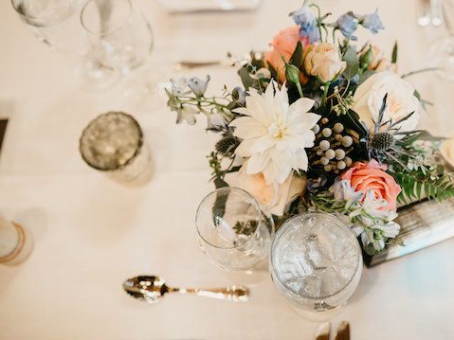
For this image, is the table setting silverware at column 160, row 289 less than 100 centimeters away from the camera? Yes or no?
Yes.
